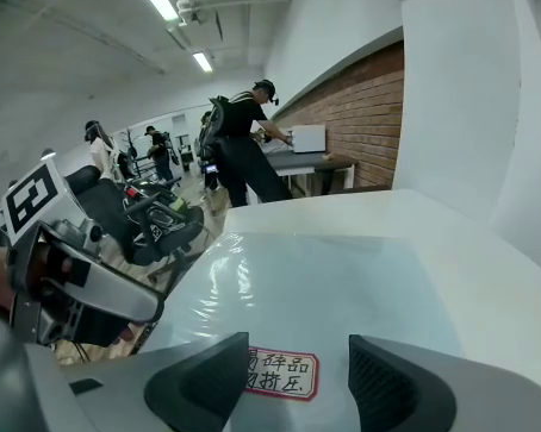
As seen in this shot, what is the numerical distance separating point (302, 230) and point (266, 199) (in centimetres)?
51.2

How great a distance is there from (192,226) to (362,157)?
1246 millimetres

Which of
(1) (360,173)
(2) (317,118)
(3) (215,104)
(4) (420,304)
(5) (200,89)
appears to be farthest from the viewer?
(5) (200,89)

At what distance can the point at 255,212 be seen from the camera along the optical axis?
1.454ft

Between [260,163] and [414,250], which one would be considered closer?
[414,250]

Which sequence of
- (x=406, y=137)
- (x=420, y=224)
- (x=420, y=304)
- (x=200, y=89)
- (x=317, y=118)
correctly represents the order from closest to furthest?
(x=420, y=304) → (x=420, y=224) → (x=406, y=137) → (x=317, y=118) → (x=200, y=89)

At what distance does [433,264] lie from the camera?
20.0 centimetres

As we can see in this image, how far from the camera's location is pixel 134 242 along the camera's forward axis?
3.469ft

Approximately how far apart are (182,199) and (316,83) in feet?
5.20

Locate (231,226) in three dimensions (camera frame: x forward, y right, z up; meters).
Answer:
(0.390, -0.084, -0.022)

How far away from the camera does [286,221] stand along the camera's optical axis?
1.243 ft

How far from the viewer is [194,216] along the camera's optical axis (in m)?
1.28

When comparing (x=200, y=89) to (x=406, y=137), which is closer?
(x=406, y=137)

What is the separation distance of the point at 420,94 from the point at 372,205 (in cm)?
43.4

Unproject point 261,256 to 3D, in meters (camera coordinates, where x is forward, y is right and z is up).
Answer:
(0.219, -0.012, -0.050)

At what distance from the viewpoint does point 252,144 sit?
1.01 m

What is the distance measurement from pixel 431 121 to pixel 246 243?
2.072ft

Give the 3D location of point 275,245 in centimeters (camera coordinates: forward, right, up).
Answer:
(23.7, 0.7, -3.9)

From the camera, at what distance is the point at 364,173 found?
45.13 inches

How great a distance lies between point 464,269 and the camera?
0.18m

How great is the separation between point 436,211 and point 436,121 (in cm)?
28.1

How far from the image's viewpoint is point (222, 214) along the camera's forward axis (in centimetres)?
248.7

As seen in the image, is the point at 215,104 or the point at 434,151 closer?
the point at 434,151
